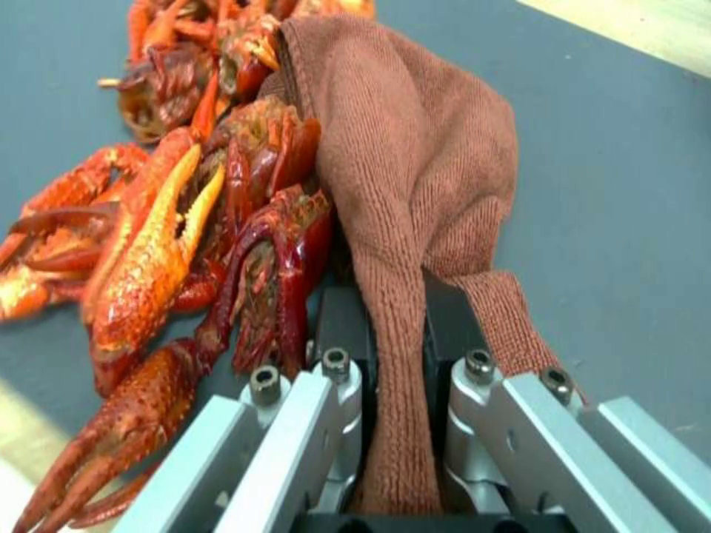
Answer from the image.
Does point x=306, y=455 appear deeper in the image than point x=169, y=67? Reply YES or NO.
NO
Does point x=378, y=250 appear deeper in the image than point x=159, y=24? Reply YES or NO.
NO
Does point x=357, y=334 appear deeper in the image than point x=288, y=75? Reply YES or NO.
NO
What's the length of the vector from point x=169, y=67 to point x=378, y=250?
around 13.3 centimeters
camera to point x=416, y=72 distance pls
around 16.0 centimeters
